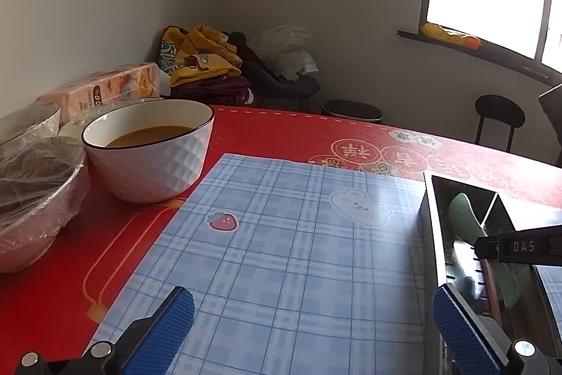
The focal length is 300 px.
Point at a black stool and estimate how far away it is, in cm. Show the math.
Location: (341, 108)
Endpoints: (322, 105), (382, 115)
Size in the image = √((382 - 322)² + (115 - 105)²) = 61 px
Real size ≈ 23.0 cm
Depth = focal length · real size / size in the image = 300 · 23.0 / 61 = 113.1 cm
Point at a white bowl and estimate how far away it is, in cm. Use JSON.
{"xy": [154, 171], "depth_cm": 23.8}
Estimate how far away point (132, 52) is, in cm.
61.9
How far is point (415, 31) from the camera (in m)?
1.008
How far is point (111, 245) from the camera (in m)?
0.216
